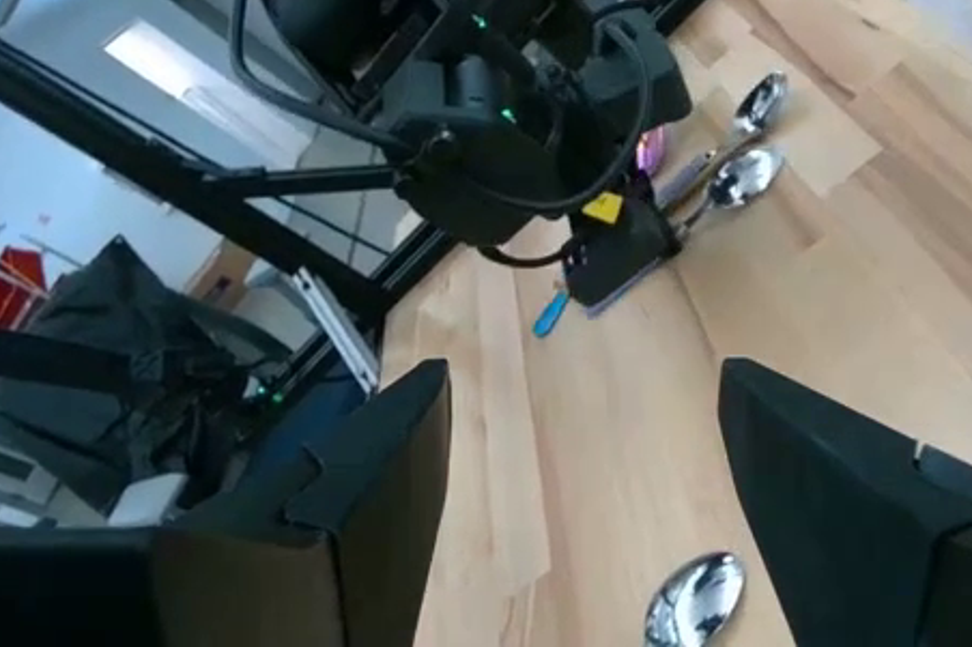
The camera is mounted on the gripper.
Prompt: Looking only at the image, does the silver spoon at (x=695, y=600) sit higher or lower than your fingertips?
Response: Lower

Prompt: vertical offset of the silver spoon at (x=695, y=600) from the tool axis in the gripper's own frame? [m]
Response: Down: 0.192 m

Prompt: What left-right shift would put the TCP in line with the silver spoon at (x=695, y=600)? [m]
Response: Right: 0.063 m

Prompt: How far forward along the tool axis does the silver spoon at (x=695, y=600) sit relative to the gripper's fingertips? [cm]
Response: 14.0 cm

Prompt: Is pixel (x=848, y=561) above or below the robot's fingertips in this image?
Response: Below

